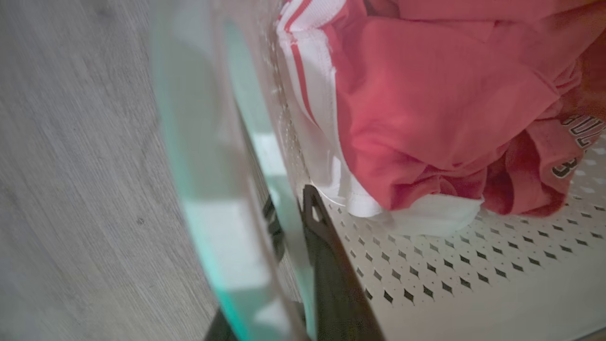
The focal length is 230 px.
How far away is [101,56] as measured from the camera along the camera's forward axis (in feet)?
0.841

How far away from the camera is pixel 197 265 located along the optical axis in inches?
13.94

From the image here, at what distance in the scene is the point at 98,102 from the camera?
0.272m

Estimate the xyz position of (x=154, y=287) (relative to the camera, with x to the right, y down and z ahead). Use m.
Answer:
(-0.235, 0.170, 0.359)

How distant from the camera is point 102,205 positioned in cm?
31.1

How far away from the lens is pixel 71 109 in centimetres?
27.0

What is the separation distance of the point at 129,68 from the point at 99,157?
12.1cm

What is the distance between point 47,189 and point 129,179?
113 millimetres

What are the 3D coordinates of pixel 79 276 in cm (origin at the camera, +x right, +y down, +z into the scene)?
(-34.5, 14.9, 33.9)

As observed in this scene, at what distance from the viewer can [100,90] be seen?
0.268 m

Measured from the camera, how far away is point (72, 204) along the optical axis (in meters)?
0.305

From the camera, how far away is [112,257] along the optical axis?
1.103 feet

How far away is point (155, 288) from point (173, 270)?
48mm

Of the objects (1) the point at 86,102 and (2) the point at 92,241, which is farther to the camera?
(2) the point at 92,241

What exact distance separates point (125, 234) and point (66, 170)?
11.3 cm

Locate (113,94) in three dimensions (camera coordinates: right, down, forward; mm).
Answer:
(-229, -105, 272)

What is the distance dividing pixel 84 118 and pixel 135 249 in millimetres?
191

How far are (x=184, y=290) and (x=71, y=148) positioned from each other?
0.255 m

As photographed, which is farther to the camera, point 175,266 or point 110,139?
point 175,266

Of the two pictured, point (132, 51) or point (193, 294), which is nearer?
point (132, 51)

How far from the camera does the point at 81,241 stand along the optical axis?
1.059ft

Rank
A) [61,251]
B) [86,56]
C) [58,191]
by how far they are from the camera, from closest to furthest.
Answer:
[86,56], [58,191], [61,251]

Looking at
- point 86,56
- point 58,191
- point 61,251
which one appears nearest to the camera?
point 86,56
